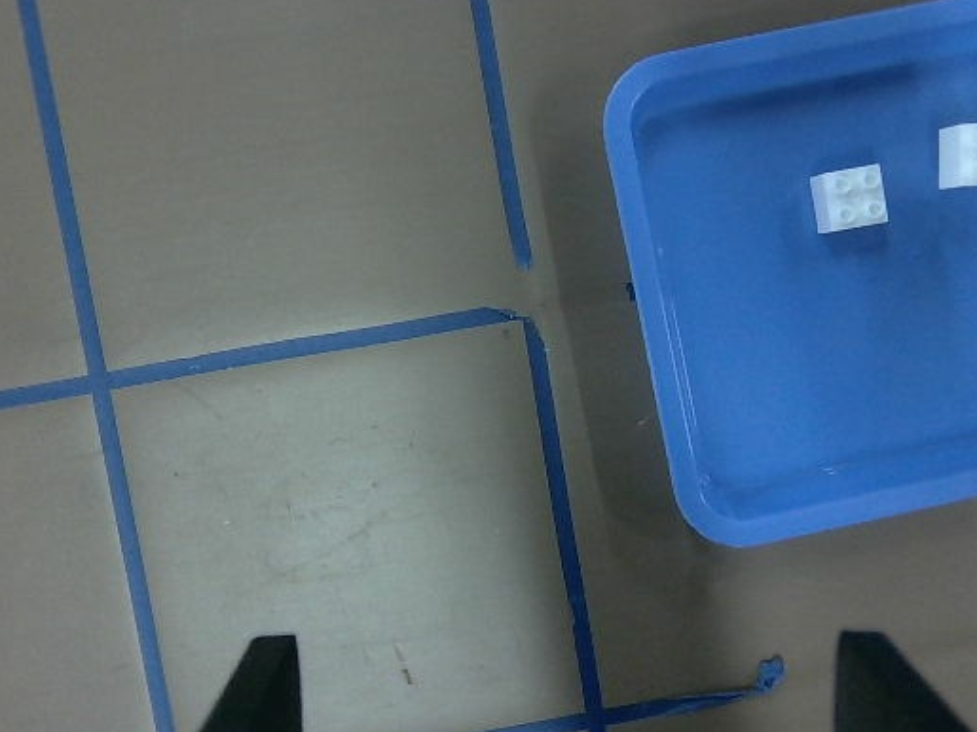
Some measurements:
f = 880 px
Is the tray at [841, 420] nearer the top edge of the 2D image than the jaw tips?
Yes.
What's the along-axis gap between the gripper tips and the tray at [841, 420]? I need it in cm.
The tray at [841, 420]: 34.2 centimetres.
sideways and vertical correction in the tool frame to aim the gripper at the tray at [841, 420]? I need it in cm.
Shift 17.8 centimetres to the right and 3.4 centimetres down.
